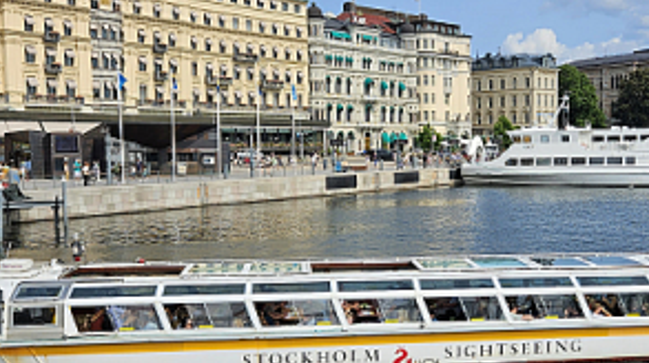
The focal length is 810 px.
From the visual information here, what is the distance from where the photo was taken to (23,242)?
54.0 metres

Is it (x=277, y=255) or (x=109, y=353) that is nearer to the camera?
(x=109, y=353)

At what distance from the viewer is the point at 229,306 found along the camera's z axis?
25357 mm

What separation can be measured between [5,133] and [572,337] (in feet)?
233

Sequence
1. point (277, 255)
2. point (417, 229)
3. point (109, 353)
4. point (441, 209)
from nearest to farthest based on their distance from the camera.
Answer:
point (109, 353) < point (277, 255) < point (417, 229) < point (441, 209)

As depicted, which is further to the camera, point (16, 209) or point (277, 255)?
point (16, 209)

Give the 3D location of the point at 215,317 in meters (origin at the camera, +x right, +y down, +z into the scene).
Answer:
(-3.22, 4.13, 25.21)

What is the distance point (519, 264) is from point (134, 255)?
85.6 feet

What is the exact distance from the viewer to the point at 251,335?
2459cm

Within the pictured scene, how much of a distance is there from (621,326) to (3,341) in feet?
60.1

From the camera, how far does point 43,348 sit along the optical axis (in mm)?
24242

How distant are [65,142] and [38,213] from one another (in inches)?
514

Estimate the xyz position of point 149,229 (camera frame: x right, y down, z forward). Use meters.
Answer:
(-12.12, 3.37, 59.30)

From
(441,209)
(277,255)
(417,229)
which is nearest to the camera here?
(277,255)

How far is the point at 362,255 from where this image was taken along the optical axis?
44.5 metres

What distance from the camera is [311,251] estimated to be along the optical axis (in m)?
48.0

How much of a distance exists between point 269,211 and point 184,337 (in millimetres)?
47763

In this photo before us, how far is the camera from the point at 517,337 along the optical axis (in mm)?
25027

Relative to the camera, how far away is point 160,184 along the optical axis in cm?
7164

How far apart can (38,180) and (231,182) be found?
1612cm

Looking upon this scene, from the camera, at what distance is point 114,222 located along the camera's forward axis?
63.2 m

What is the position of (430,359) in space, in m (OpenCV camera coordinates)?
(3.33, 5.56, 25.08)

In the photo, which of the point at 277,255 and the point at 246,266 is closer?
the point at 246,266
